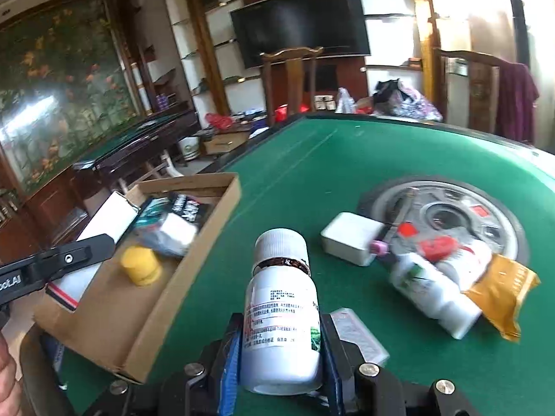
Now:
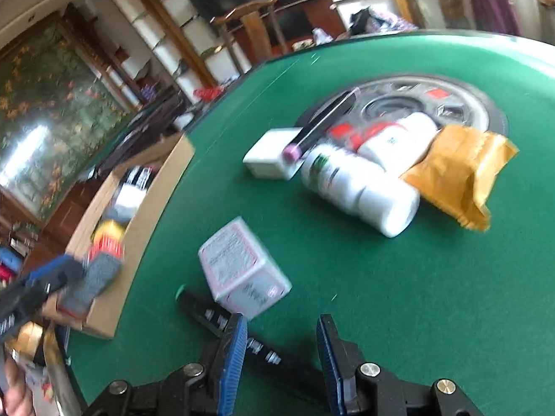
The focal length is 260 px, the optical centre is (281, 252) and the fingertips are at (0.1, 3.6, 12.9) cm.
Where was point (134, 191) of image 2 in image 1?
[181, 222]
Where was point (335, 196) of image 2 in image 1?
[424, 302]
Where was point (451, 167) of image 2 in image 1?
[502, 293]
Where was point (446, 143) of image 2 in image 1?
[498, 272]
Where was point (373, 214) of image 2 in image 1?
[454, 323]
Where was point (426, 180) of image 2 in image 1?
[483, 300]
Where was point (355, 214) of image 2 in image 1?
[435, 318]
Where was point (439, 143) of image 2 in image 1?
[493, 270]
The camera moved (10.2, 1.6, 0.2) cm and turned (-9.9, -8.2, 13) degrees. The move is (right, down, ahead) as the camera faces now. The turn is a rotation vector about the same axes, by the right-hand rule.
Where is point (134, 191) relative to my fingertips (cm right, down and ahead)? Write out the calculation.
Same point in image 1: (181, 222)
Lens distortion: too large to triangulate
Depth by eye ≈ 28.2 cm
Right of the camera ≈ -18.5 cm
Down from the camera ≈ -7.7 cm
Offset = (right, down, depth) − fingertips = (-18.5, -7.7, 28.2) − (0.1, 3.6, 12.9) = (-18.6, -11.3, 15.3) cm
Would the fingertips close on that exact spot? no
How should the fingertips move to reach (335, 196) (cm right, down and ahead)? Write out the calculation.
Same point in image 1: (424, 302)
Lens distortion: too large to triangulate
Depth by eye ≈ 15.7 cm
Right of the camera ≈ 3.4 cm
Down from the camera ≈ -3.5 cm
Offset = (right, down, depth) − fingertips = (3.4, -3.5, 15.7) − (0.1, 3.6, 12.9) = (3.3, -7.1, 2.8) cm
Would the fingertips close on that exact spot? no
